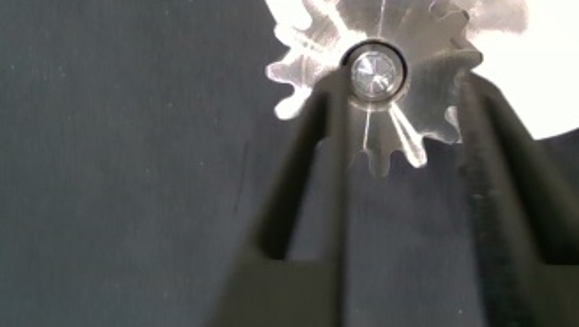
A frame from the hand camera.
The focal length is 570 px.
Tell me how far into the scene the spot at column 341, row 197 sits, measured from the camera.
Approximately 0.096m.

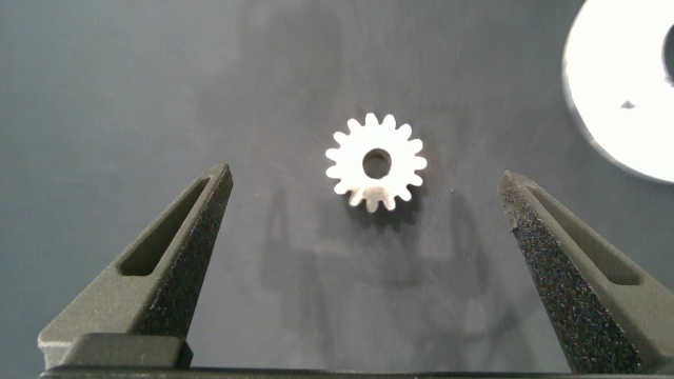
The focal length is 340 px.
Tell me how far into the scene the spot at column 316, row 145 sits, measured from the camera.
Approximately 0.198m.

